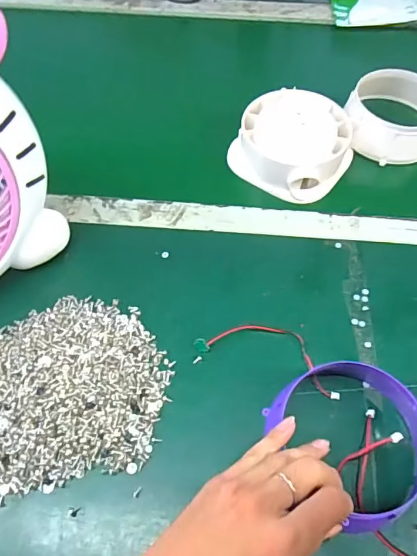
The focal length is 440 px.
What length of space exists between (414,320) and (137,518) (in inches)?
12.41

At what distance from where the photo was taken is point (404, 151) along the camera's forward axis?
54.4 cm

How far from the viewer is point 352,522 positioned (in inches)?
12.47

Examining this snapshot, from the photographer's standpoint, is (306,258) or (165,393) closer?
(165,393)

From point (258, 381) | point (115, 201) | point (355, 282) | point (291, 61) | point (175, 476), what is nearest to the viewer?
point (175, 476)

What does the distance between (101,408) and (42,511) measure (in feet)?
0.286

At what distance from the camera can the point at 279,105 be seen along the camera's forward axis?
547 millimetres

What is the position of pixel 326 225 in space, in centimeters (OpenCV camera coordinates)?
(13.2, -5.9, 50.1)

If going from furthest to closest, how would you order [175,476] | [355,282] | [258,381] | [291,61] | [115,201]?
1. [291,61]
2. [115,201]
3. [355,282]
4. [258,381]
5. [175,476]

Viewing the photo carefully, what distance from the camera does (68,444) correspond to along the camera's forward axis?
367 millimetres

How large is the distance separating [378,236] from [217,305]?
19.8 centimetres

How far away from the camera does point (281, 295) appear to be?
455 millimetres

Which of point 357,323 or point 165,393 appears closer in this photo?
point 165,393

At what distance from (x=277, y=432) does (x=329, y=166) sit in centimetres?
32.1

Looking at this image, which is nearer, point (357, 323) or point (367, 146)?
point (357, 323)

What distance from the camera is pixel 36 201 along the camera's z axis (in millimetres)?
413

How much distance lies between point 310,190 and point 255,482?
1.155 feet

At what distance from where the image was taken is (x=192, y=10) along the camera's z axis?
71.7 centimetres

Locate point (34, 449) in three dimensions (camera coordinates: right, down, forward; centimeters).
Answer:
(-14.3, 14.0, 36.5)

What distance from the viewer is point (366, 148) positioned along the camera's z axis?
546mm

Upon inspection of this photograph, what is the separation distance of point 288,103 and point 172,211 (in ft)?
0.657

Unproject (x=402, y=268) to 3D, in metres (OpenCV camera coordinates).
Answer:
(0.206, -0.010, 0.474)

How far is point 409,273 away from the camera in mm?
471
